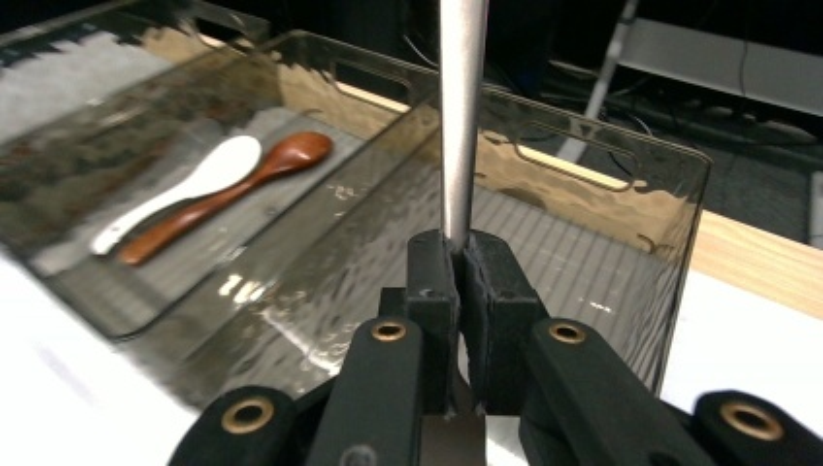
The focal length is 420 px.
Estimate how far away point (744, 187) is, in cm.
136.6
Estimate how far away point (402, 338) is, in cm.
6.7
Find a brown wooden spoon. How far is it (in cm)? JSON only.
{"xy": [297, 152], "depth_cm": 34.4}
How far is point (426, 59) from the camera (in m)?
1.56
